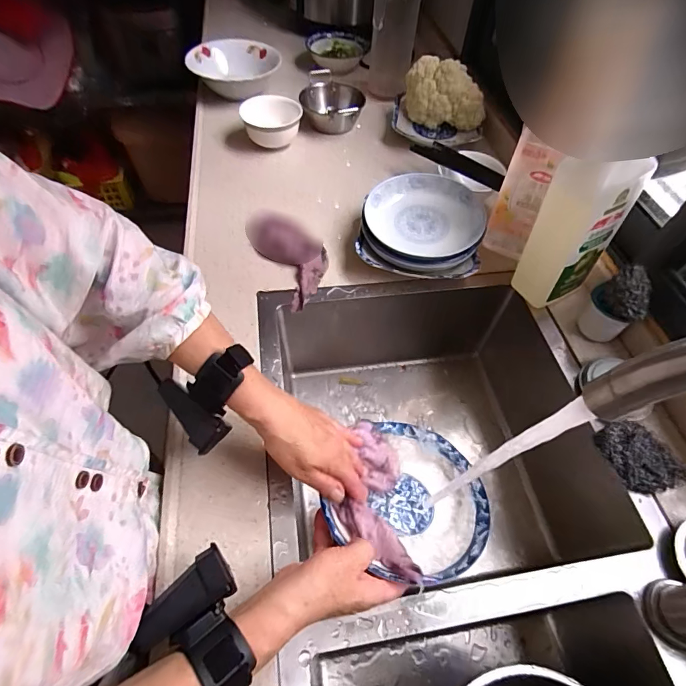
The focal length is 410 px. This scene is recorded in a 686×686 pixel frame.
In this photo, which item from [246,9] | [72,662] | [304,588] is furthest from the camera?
[246,9]

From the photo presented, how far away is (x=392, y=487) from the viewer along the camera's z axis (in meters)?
0.461

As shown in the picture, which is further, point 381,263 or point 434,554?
point 381,263

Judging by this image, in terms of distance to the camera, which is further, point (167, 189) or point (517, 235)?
point (167, 189)

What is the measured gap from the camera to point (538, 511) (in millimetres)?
585

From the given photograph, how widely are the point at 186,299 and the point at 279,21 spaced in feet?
3.668

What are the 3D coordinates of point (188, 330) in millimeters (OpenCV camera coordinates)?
(-134, -11, 354)

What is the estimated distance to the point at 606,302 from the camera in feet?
1.621

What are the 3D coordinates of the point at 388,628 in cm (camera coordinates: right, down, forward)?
(4.0, 25.6, 36.6)

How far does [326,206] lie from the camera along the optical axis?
688 mm

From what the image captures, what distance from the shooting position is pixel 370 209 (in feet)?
2.020

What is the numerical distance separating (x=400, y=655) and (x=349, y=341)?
43.1 centimetres

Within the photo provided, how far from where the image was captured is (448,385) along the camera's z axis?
71.8 cm

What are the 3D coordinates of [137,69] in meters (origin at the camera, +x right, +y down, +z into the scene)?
(-0.659, -0.880, 1.312)

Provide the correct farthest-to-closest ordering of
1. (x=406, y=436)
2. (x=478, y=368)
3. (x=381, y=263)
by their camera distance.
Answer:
(x=478, y=368)
(x=381, y=263)
(x=406, y=436)

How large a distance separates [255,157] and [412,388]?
0.518 metres

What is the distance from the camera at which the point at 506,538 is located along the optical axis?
57.2cm

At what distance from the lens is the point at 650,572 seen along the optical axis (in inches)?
15.87

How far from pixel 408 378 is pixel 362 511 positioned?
1.109 feet

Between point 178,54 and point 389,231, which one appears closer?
point 389,231

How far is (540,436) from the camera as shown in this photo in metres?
0.264

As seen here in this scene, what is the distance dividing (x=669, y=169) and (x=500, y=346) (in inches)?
14.28

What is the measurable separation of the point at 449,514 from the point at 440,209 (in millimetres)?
433
